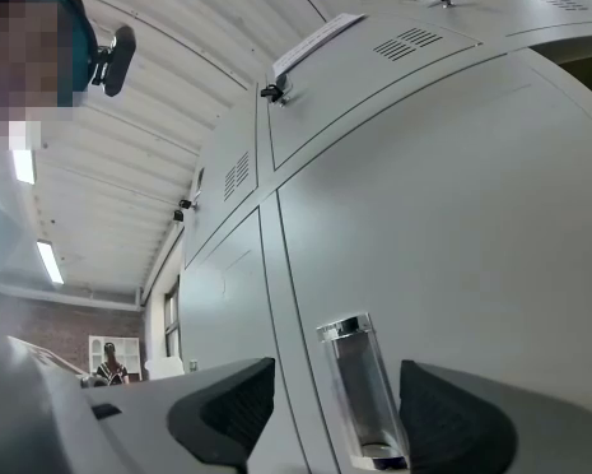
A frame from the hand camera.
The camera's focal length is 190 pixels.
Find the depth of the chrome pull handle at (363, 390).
Its depth is about 3.3in.
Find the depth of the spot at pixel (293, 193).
Its depth is about 7.4in.
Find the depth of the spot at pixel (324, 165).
Its depth is about 6.7in.
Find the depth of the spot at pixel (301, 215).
Its depth is about 6.7in.
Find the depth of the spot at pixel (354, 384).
Its depth is about 3.5in.
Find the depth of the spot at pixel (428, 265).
Its depth is about 3.3in.
